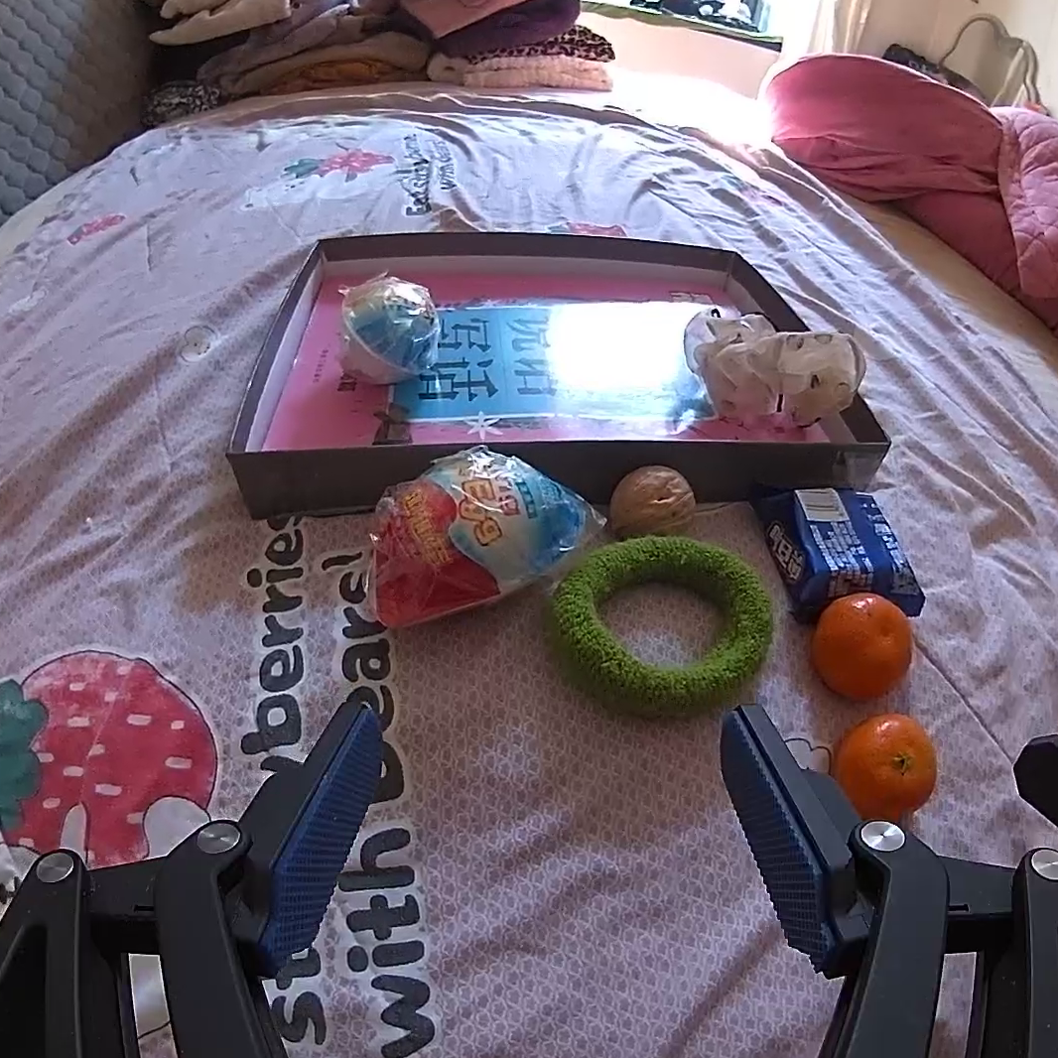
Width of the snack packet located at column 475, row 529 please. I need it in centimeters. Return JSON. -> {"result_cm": 5.0}
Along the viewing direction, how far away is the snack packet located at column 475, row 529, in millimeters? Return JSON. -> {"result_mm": 186}
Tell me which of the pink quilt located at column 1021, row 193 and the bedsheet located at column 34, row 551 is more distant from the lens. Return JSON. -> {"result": "pink quilt"}
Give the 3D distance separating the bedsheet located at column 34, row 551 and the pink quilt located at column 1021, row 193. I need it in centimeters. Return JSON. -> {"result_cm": 104.6}
